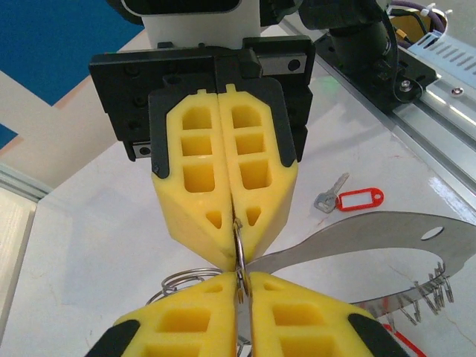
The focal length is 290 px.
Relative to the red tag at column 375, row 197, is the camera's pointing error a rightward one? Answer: No.
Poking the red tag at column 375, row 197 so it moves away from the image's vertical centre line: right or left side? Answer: Left.
